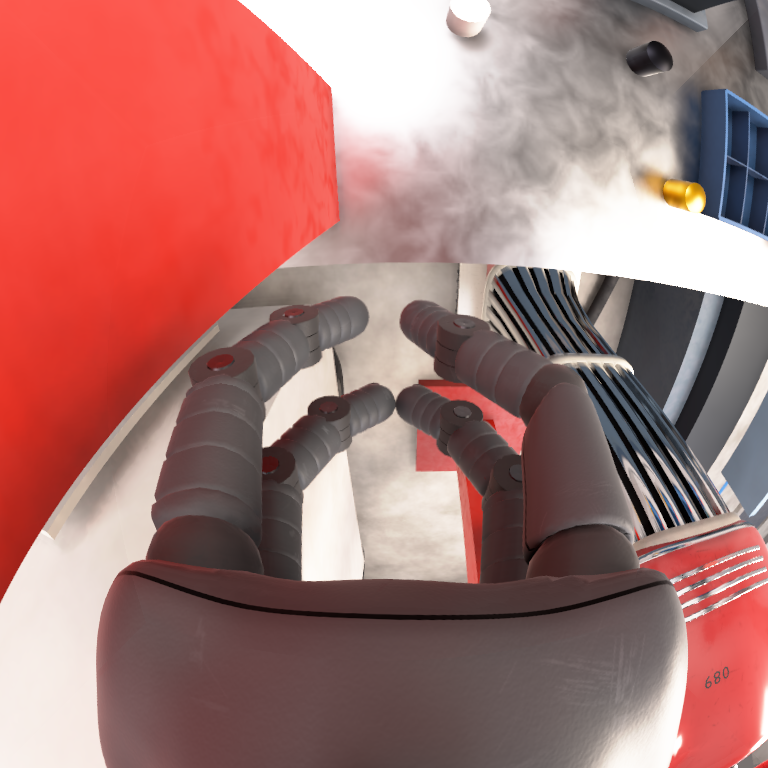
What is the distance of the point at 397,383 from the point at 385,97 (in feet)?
4.45

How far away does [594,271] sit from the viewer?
0.42 m

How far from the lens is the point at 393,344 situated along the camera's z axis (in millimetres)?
1524

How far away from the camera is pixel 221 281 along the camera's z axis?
15.0 centimetres

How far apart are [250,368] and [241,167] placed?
0.14 metres

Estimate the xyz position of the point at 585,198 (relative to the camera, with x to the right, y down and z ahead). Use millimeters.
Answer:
(268, -247, 370)

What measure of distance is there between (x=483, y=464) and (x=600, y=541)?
2.62 inches

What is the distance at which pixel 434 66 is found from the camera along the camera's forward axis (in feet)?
0.97

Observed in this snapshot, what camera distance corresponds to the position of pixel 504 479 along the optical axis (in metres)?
0.10

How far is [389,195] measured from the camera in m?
0.40

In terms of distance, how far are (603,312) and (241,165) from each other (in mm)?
1617

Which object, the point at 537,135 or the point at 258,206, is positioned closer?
the point at 258,206

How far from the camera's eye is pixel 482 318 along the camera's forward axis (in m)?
1.16

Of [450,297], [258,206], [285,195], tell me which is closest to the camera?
[258,206]

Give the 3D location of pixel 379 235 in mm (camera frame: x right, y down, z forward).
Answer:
(-6, -192, 428)

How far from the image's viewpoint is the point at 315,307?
11.4cm

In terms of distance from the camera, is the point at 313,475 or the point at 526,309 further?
the point at 526,309

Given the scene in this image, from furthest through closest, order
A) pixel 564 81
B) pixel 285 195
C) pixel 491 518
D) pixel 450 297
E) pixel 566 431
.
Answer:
pixel 450 297 → pixel 564 81 → pixel 285 195 → pixel 491 518 → pixel 566 431

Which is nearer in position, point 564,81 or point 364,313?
point 364,313

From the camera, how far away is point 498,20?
248 mm

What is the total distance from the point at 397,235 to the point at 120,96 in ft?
1.28

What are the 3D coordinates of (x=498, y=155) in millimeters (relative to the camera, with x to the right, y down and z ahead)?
(141, -282, 356)

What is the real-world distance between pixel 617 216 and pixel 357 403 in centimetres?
47.8
